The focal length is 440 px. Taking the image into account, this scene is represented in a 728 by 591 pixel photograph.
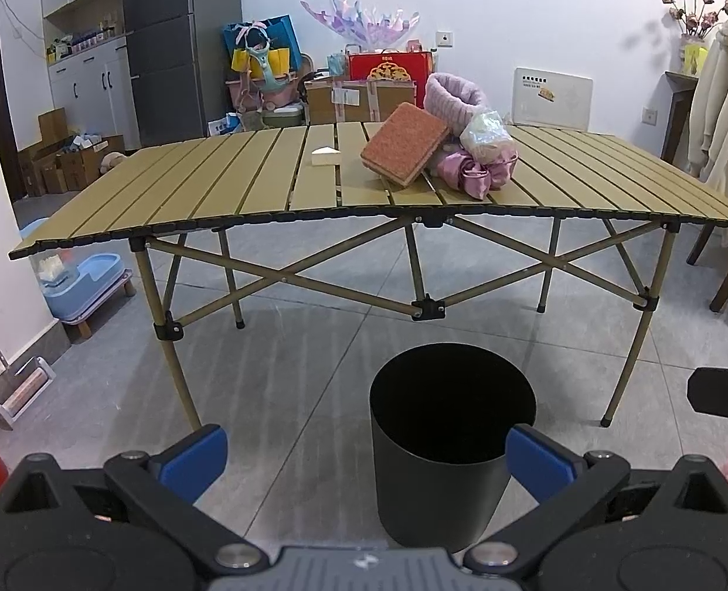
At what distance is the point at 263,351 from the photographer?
1.061m

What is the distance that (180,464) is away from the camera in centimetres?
10.0

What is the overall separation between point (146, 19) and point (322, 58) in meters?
1.090

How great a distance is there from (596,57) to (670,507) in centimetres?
257.8

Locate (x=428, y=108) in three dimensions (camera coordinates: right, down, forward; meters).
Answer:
(0.084, -0.250, 0.544)

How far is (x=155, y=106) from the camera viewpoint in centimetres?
222.1

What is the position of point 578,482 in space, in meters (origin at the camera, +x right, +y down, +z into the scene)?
(0.045, 0.039, 0.078)

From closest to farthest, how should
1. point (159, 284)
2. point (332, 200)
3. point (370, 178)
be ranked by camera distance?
point (332, 200), point (370, 178), point (159, 284)

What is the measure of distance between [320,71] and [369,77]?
21.19 inches

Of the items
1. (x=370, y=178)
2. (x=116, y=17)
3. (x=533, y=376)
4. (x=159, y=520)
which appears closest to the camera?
(x=159, y=520)

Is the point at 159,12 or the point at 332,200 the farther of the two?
the point at 159,12

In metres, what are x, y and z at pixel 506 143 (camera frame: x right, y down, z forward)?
(0.165, -0.180, 0.475)

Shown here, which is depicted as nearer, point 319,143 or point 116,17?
point 319,143

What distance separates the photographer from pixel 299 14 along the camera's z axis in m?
2.203

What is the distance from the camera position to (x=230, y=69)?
2271 mm

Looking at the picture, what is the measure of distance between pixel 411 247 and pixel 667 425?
0.715 meters

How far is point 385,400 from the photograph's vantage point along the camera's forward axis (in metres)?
0.612

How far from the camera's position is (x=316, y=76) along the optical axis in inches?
89.16

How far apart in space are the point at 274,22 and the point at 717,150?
7.244ft

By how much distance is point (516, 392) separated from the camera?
1.876 ft

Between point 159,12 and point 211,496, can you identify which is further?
point 159,12

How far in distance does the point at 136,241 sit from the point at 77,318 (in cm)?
76.4

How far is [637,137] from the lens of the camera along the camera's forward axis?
202.9 centimetres
